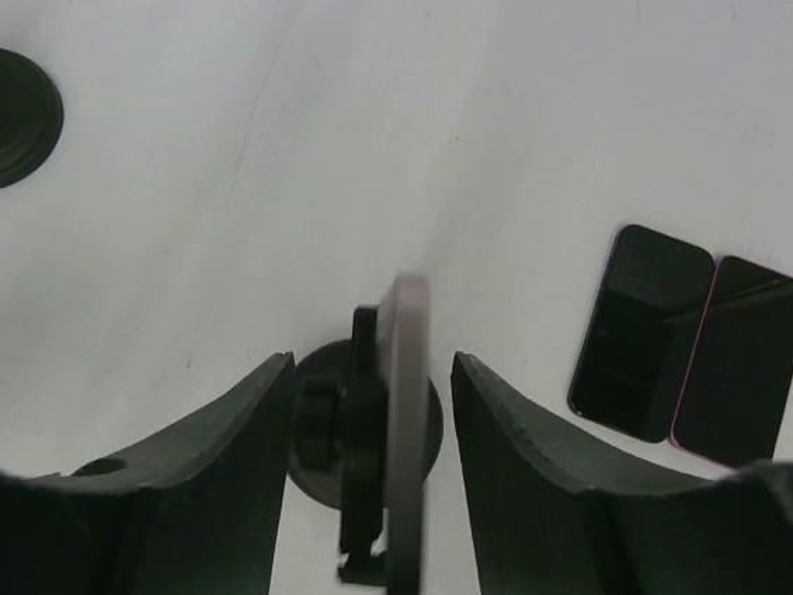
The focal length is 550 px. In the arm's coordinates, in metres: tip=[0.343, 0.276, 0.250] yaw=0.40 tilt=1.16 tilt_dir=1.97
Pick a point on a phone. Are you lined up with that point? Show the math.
Phone: at (407, 427)
Spot straight below the gripper: (375, 420)
Gap right in the picture ≈ 0.007 m
Gap up in the picture ≈ -0.018 m
Picture right, in the arm's axes = (cos(yaw), sin(yaw)) = (cos(0.40), sin(0.40)) = (0.921, 0.389)
Picture up, in the arm's axes = (-sin(yaw), cos(yaw)) = (-0.389, 0.921)
Move = gap right * picture right + gap up * picture up = 0.007 * (0.921, 0.389) + (-0.018) * (-0.389, 0.921) = (0.013, -0.014) m
New position = tip + move = (0.343, 0.276) + (0.013, -0.014) = (0.356, 0.262) m
Length of the move = sqrt(0.013^2 + (-0.014)^2) = 0.019 m
Lined up (within 0.02 m)? 0.019 < 0.02, so yes
